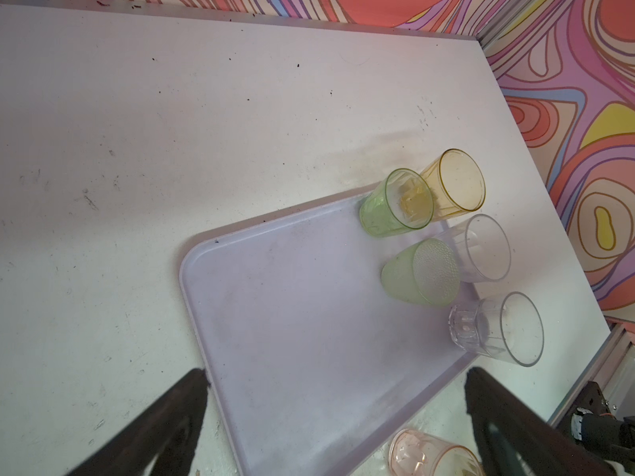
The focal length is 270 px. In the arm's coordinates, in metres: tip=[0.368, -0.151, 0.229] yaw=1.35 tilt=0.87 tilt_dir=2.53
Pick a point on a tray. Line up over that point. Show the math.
Tray: at (330, 359)
Spot straight below the gripper: (248, 349)
Offset right in the image ≈ 0.093 m
Offset up in the image ≈ -0.014 m
Image right, in the arm's axes = (cos(yaw), sin(yaw)) = (cos(1.35), sin(1.35)) = (0.219, 0.976)
Image up, in the arm's axes = (-sin(yaw), cos(yaw)) = (-0.976, 0.219)
Move = offset right × image right + offset up × image up = 0.093 × (0.219, 0.976) + (-0.014) × (-0.976, 0.219) = (0.034, 0.088) m
Goal = tip + move = (0.368, -0.151) + (0.034, 0.088) = (0.402, -0.063) m
Distance to move = √(0.034² + 0.088²) = 0.094 m
Lined up before the move (within 0.02 m)? 0.094 ≥ 0.02, so no
